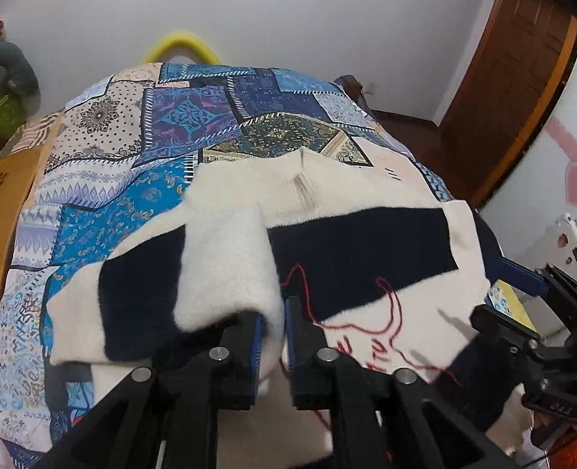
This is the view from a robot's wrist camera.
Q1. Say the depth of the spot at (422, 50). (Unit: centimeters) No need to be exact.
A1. 133

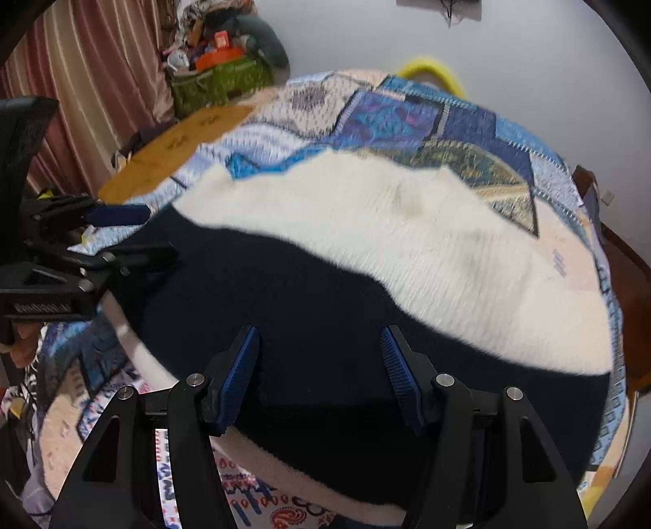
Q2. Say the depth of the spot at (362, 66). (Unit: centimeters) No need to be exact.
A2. 104

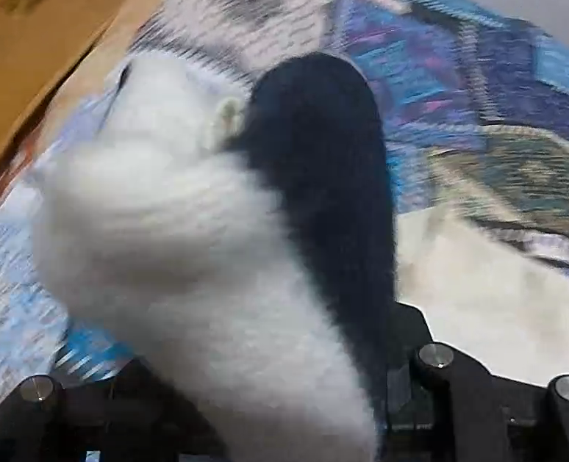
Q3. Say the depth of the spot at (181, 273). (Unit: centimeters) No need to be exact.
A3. 7

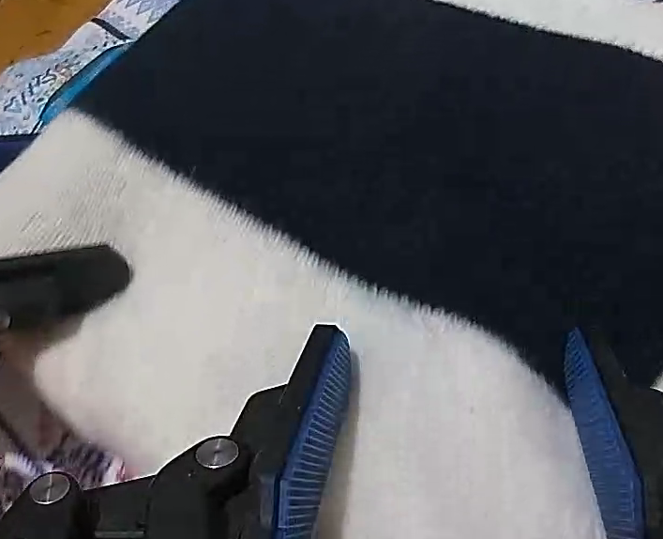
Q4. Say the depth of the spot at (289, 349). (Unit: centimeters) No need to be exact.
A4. 13

